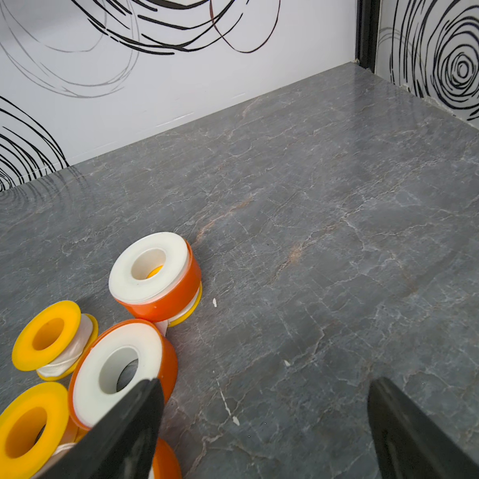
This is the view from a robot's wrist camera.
what depth is the roll at (132, 340) at
Answer in a sentence.
=> It's roughly 8.2 inches from the lens.
How far sideways must you move the gripper to be aligned with the yellow spool at (12, 456)? Tell me briefly.
=> Around 6.5 inches left.
Along the viewing direction, how far away is the yellow spool at (12, 456)? Tell me briefly.
=> Depth: 6.9 inches.
